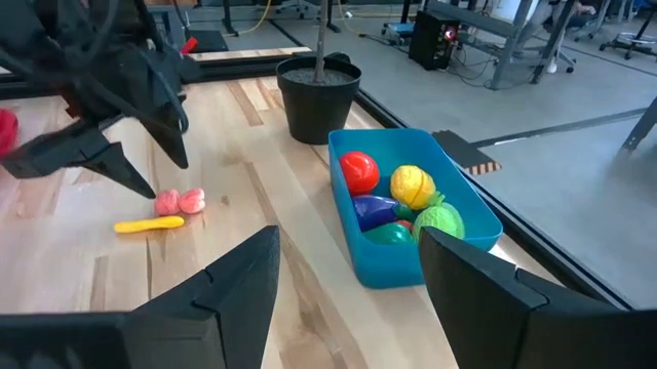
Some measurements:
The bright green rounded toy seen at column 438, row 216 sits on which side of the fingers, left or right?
right
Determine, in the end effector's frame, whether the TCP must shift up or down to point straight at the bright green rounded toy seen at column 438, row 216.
down
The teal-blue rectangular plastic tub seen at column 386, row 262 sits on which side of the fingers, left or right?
right
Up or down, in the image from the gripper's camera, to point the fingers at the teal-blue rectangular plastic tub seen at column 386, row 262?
down
